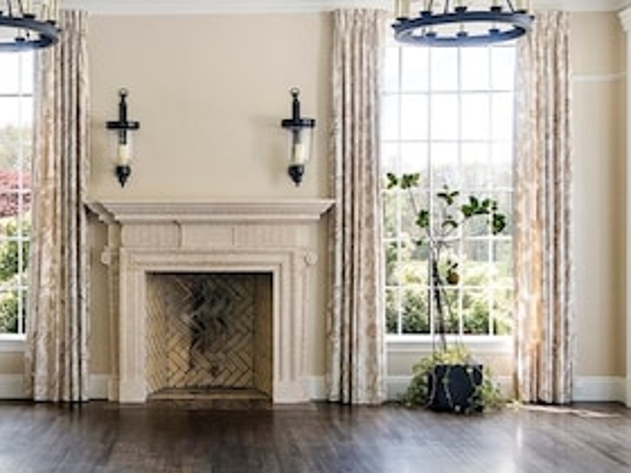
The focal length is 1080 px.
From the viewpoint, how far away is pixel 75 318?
8888mm

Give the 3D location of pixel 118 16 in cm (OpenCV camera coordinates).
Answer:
(-168, -187, 911)

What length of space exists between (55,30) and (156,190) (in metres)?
3.12

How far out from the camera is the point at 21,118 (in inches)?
363

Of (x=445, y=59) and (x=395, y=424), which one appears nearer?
(x=395, y=424)

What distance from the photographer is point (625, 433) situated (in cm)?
786

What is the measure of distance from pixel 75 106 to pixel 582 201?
434 centimetres

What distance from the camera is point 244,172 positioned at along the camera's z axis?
30.1ft

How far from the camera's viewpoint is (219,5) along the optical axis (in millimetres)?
9135

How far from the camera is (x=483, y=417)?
27.6 feet

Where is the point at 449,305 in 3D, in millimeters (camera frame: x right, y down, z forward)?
(1142, 598, 9517)

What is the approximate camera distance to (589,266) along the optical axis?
372 inches

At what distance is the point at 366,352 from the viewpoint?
9.06 m

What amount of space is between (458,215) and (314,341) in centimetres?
165

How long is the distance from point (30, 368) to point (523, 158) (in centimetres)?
450

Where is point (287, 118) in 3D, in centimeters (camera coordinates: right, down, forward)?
(-25, -100, 919)

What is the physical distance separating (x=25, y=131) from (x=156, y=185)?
4.17ft

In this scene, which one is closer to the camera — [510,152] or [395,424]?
[395,424]

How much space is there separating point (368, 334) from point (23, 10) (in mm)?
4123

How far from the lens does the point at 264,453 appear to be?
685cm
